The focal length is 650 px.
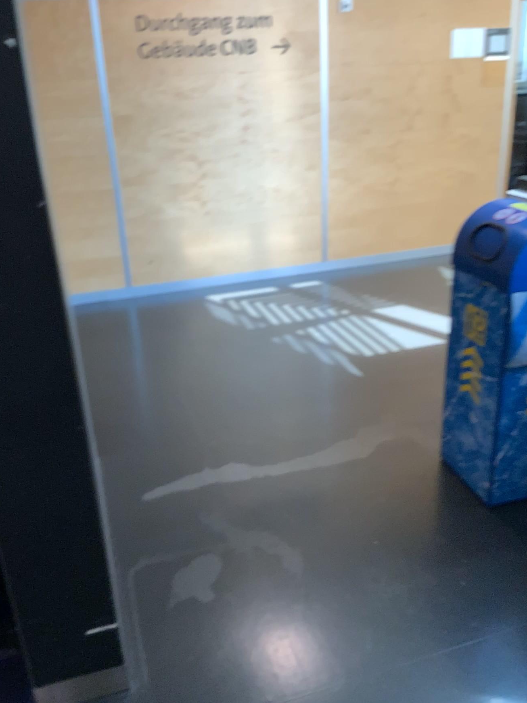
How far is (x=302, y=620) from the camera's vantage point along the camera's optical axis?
2023 mm

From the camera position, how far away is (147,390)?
138 inches

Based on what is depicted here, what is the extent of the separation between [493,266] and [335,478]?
107 centimetres

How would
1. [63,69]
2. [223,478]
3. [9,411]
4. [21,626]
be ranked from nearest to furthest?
[9,411] < [21,626] < [223,478] < [63,69]

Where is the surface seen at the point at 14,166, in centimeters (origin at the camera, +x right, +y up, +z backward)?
(-48, 36, -126)

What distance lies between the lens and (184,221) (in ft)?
16.2

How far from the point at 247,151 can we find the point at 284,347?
179cm

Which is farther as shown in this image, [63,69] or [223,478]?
[63,69]

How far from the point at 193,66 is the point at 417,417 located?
2995mm

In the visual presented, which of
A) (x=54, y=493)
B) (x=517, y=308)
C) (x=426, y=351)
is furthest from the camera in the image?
(x=426, y=351)

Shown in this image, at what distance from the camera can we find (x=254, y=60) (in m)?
4.66

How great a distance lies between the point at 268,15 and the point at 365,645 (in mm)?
4191

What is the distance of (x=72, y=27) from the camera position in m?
4.24

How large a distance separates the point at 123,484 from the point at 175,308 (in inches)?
86.9

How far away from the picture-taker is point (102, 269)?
493cm

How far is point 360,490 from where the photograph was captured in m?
2.62

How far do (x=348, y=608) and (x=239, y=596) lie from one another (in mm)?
348

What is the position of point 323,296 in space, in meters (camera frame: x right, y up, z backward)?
(0.46, 0.42, -4.95)

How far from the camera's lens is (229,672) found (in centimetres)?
187

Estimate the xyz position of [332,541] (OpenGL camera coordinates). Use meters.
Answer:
(0.25, -0.68, -2.34)

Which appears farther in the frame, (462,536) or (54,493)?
(462,536)

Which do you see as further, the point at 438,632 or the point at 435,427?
the point at 435,427

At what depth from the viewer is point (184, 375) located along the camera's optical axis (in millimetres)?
3663
